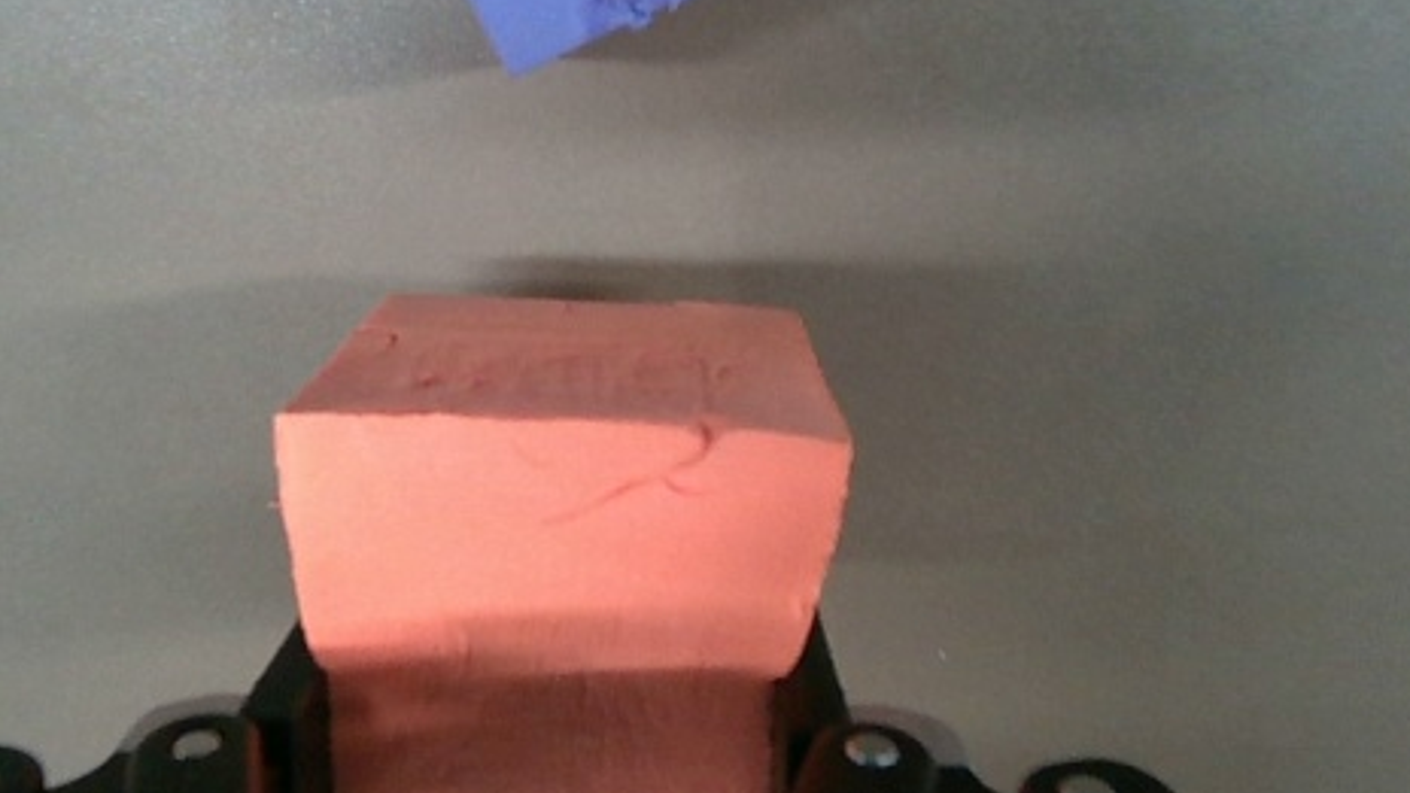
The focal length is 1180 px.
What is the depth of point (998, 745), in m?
0.24
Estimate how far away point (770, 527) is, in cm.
12.8
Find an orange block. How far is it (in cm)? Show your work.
Pixel: (563, 511)
Opposite edges: (300, 599), (813, 613)
Apparent span = sqrt((813 - 300)^2 + (613 - 599)^2) = 513 px
Real span: about 5.7 cm
Distance from the camera = focal length * real span / apparent span = 1180 * 5.7 / 513 = 13.1 cm
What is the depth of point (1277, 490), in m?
0.23
